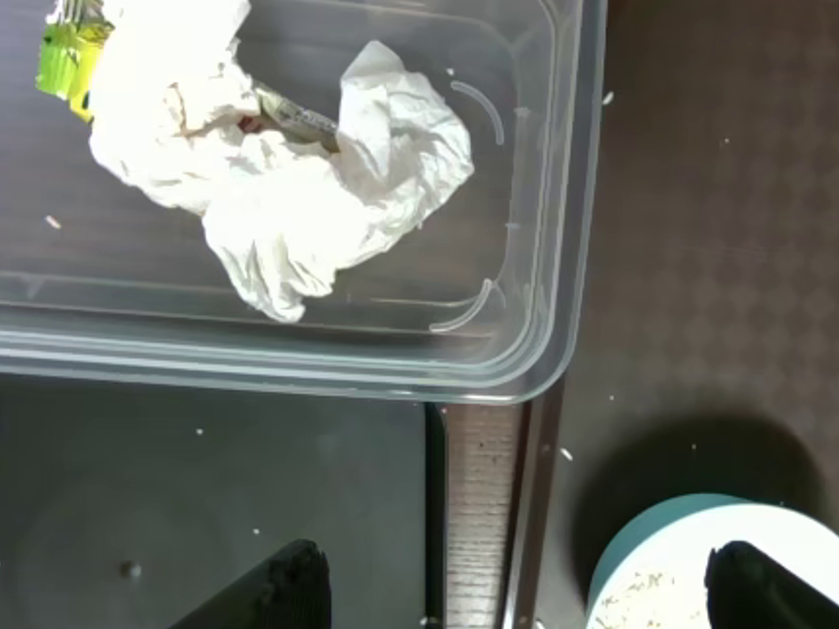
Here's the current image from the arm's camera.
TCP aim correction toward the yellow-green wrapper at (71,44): left by 15.2 cm; up by 7.1 cm
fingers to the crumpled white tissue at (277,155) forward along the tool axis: 13.4 cm
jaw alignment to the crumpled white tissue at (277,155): left by 7.4 cm; up by 3.9 cm
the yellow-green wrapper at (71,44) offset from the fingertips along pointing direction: 16.8 cm
